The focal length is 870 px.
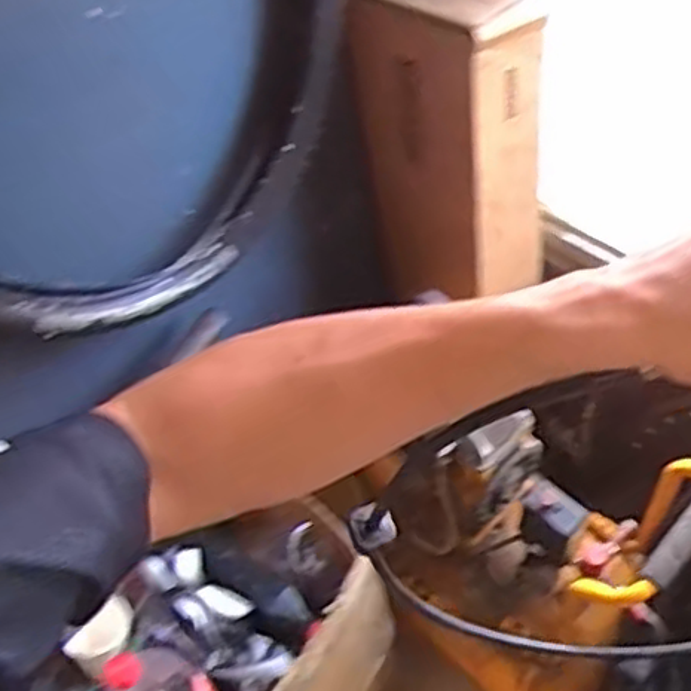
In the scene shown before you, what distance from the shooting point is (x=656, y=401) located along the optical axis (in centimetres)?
117.0

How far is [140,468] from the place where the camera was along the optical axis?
1.314 ft

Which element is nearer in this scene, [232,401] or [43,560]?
[43,560]

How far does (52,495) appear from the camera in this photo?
352 millimetres

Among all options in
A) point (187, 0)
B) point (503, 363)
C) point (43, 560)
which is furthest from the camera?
point (187, 0)

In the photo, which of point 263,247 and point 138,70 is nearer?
point 138,70

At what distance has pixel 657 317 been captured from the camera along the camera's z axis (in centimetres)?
35.0

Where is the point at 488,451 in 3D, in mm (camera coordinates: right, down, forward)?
(174, 124, 1057)

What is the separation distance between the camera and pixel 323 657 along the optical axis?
3.454 ft

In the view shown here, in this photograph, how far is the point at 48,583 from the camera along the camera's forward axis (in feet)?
1.124

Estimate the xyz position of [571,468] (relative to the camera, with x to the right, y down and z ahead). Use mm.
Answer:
(412, 219, 1578)

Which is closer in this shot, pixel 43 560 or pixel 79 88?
pixel 43 560

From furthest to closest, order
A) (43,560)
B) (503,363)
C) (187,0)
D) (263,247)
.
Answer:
(263,247) → (187,0) → (503,363) → (43,560)

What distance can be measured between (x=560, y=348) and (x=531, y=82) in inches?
29.06

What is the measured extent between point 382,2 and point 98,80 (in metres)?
0.336

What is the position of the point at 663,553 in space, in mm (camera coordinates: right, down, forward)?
(333, 214, 909)

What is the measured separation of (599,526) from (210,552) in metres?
0.516

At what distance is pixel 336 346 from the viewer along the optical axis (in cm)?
39.9

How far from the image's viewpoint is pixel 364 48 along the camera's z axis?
3.491ft

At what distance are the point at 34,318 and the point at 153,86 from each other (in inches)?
11.05

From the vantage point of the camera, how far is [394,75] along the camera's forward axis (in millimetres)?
1081

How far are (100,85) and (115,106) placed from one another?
3.2 centimetres

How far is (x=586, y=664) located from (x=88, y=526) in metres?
0.954
